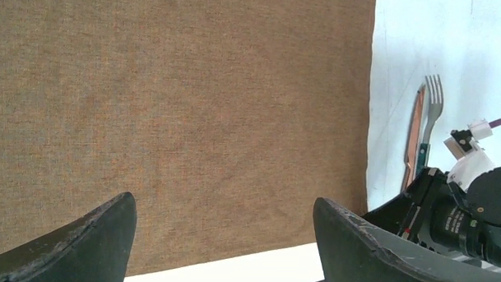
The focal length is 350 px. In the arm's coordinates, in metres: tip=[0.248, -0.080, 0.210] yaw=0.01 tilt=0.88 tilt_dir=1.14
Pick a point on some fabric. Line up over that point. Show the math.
Fabric: at (159, 80)
Where the gripper would land: (123, 160)
Error right in the image ≈ 0.036 m
Error up in the image ≈ 0.075 m
Image right, in the arm's axes = (cos(yaw), sin(yaw)) = (cos(0.01), sin(0.01)) = (1.000, 0.010)
Image up, in the arm's axes = (-sin(yaw), cos(yaw)) = (-0.010, 1.000)
Move = error right × image right + error up × image up = 0.036 × (1.000, 0.010) + 0.075 × (-0.010, 1.000) = (0.035, 0.075) m
New position = tip + move = (0.248, -0.080) + (0.035, 0.075) = (0.283, -0.005) m
Length of the move = √(0.035² + 0.075²) = 0.083 m
Lined up before the move (within 0.02 m)? 0.083 ≥ 0.02, so no
